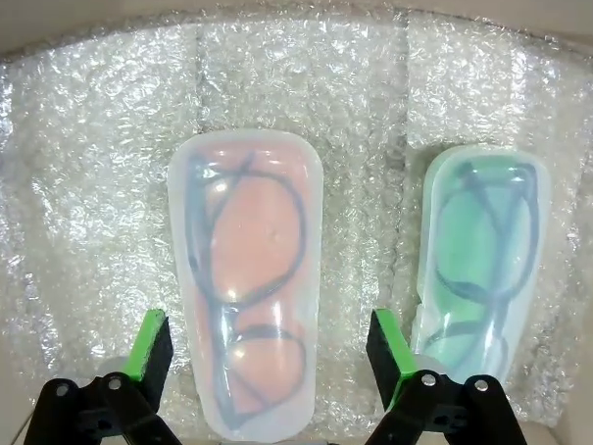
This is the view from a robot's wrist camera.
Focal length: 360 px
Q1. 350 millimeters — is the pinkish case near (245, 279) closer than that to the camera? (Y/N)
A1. Y

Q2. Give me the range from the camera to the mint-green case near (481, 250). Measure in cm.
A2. 14.9

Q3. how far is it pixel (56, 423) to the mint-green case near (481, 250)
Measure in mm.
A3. 174

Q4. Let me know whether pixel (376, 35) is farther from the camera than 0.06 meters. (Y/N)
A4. Y

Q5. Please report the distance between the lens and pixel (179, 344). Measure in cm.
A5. 18.4

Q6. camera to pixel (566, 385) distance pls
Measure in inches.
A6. 6.6

